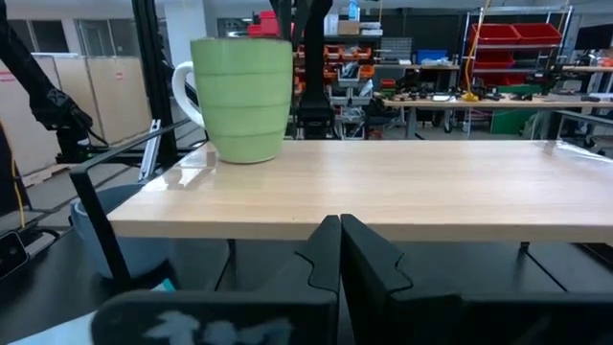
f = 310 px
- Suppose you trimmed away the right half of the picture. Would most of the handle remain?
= yes
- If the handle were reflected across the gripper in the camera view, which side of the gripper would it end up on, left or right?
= right
